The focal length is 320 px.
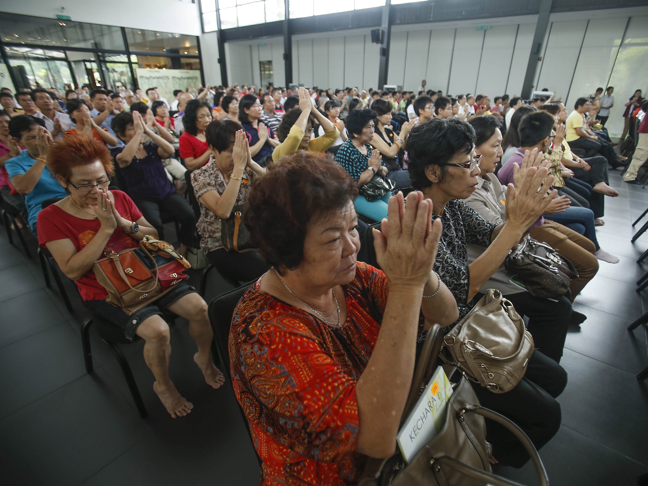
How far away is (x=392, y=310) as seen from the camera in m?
0.74

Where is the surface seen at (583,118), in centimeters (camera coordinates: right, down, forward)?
(508, -242, 614)

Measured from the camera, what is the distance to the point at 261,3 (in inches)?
614

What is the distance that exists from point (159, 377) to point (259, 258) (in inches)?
32.7

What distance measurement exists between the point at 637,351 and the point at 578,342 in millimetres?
349

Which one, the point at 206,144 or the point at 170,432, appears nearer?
the point at 170,432

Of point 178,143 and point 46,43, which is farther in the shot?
point 46,43

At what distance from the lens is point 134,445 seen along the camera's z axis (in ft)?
5.23

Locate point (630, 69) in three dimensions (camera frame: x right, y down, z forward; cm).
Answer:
(955, -541, 977)

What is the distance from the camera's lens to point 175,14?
14.9 meters

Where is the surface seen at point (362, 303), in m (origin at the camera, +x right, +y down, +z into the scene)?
(0.13, 0.21, 1.09)

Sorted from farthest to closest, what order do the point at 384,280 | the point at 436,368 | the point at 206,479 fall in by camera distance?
the point at 206,479, the point at 384,280, the point at 436,368

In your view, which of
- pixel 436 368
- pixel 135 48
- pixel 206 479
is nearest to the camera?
pixel 436 368

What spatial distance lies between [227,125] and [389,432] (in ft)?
6.78

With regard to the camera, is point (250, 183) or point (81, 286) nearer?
point (81, 286)

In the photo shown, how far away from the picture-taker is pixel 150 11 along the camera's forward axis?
13.6 metres

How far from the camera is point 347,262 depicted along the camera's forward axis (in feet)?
3.01

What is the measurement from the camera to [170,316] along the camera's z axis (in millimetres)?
2159

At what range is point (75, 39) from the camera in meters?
11.9

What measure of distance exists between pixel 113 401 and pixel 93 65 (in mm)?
15267

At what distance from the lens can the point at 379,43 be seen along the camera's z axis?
528 inches

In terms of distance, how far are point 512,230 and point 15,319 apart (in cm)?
342

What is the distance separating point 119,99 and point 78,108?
2195 millimetres
